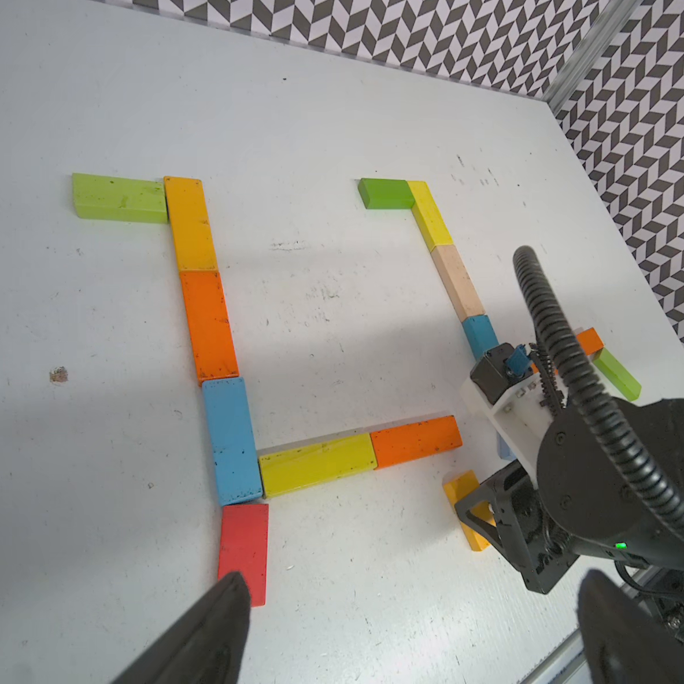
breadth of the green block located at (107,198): 0.035 meters
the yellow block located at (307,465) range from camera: 0.300 meters
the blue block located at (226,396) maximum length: 0.085 meters
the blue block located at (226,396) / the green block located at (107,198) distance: 0.180 meters
